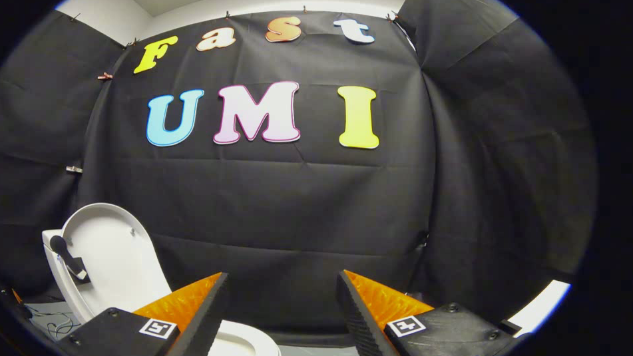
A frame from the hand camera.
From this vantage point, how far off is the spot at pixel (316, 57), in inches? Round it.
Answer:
33 in
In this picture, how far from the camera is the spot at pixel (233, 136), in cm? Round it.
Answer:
78 cm
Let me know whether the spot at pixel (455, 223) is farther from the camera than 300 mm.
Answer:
Yes
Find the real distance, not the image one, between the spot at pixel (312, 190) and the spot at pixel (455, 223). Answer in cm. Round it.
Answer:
55 cm
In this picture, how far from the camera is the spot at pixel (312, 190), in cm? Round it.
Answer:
74 cm
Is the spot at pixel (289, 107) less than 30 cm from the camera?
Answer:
No
